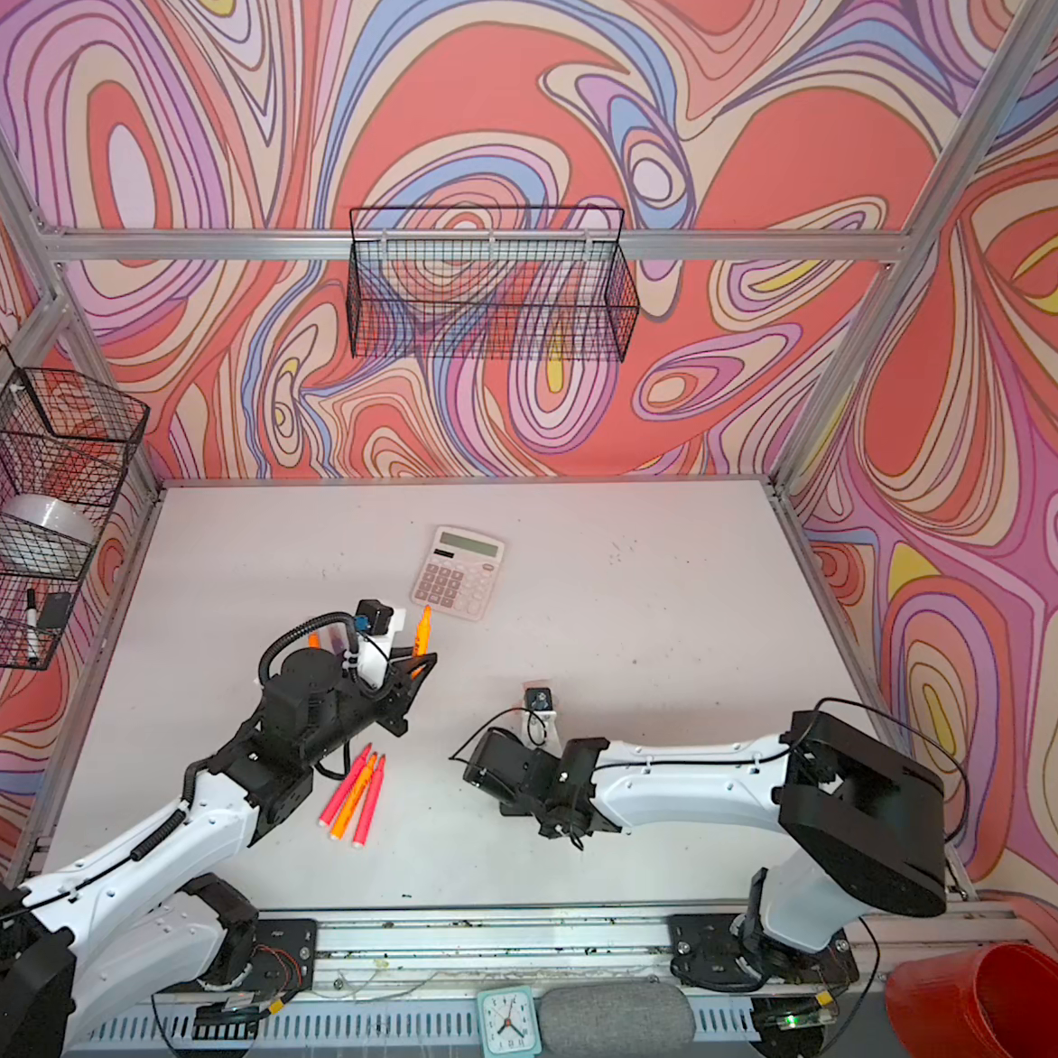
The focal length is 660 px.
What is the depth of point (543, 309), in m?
1.042
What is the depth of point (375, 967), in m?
0.739
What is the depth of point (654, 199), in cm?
91.5
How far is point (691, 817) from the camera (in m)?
0.551
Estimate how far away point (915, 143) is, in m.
0.853
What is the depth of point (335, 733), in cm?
66.8
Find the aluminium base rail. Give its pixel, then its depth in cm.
(412, 982), 73.5 cm
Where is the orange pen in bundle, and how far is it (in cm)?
(363, 776), 86.9 cm
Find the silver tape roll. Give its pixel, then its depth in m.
(36, 535), 0.709 m
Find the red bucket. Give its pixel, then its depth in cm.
(929, 1001), 71.3 cm
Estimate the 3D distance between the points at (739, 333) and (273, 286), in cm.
74.0
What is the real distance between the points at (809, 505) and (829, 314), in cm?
34.9
